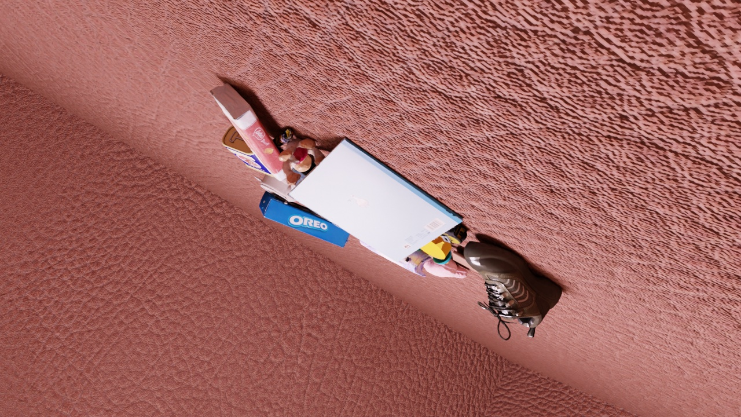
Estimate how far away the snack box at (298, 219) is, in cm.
149.8
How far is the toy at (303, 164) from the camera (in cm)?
95.7
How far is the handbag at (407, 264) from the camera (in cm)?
123.8
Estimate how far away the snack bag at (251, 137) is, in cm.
94.0
